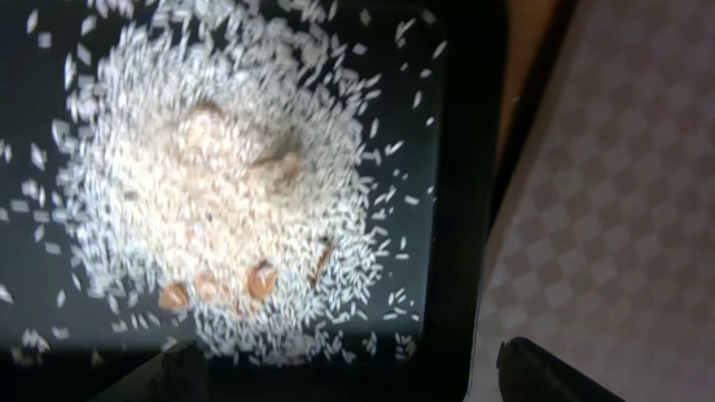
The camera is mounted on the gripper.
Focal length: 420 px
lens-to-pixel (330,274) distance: 20cm
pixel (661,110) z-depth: 19cm
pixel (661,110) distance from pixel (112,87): 24cm
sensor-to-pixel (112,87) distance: 17cm
